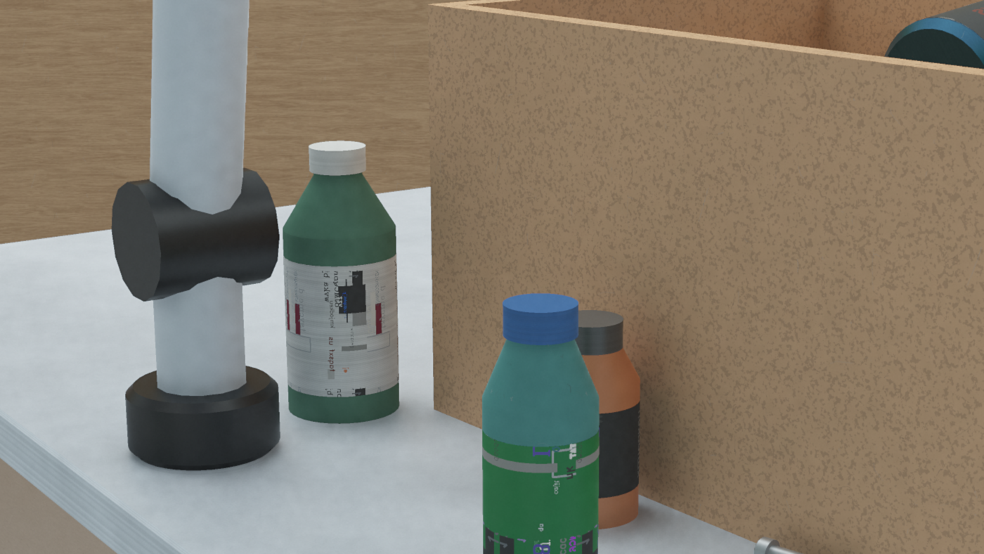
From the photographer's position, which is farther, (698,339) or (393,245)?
(393,245)

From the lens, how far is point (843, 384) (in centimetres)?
76.2

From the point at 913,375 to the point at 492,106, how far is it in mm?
283

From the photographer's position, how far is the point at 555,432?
28.18 inches

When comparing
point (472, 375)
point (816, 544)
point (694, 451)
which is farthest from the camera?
point (472, 375)

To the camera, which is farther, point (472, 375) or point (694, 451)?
point (472, 375)

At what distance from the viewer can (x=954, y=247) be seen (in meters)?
0.705

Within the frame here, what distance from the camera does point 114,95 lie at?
396.9 cm

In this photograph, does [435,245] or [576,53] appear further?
[435,245]

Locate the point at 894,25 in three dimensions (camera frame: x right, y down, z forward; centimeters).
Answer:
(23.5, -14.7, 107.6)

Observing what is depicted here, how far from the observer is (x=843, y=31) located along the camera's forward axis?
110.8cm

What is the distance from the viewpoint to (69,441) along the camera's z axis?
3.145 ft

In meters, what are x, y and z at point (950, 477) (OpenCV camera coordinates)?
(0.180, 0.079, 0.724)

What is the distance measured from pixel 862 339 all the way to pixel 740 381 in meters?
0.076

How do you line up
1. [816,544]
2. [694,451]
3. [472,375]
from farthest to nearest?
1. [472,375]
2. [694,451]
3. [816,544]

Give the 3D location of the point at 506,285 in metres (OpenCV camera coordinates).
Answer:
(0.007, 0.004, 0.936)

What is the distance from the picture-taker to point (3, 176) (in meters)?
4.017

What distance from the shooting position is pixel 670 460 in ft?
2.809

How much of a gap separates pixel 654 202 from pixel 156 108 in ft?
0.799

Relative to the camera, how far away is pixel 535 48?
0.888 m

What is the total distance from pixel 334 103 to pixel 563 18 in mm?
3116

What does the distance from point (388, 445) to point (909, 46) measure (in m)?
0.330

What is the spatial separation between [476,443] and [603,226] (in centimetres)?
15.1
